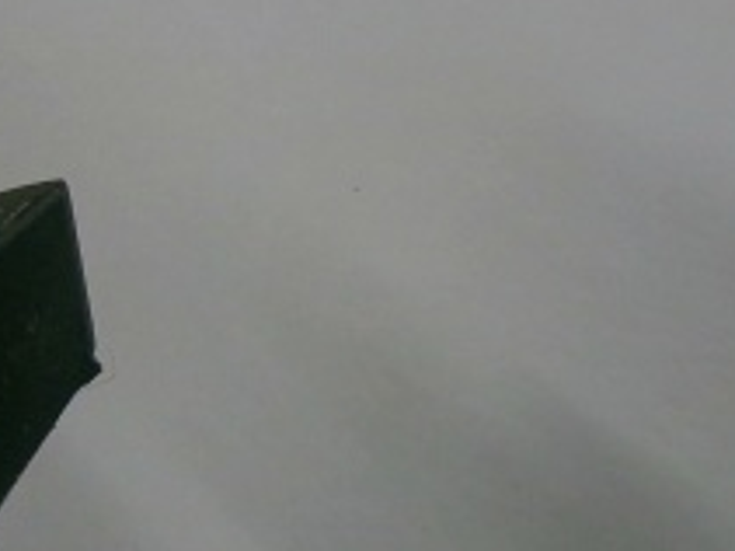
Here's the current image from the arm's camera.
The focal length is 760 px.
Could you estimate how far the point at [189, 36] is from the camera (centimetres)? 21.8 centimeters
Please compare the point at [193, 102] and the point at [573, 371] and say which is nearer to the camera. the point at [573, 371]
How far away does the point at [308, 423] sit from the point where this was shot (centimetres)? 14.7 centimeters
What's the camera's distance to the point at [412, 280] (centimetres)? 16.1 centimeters
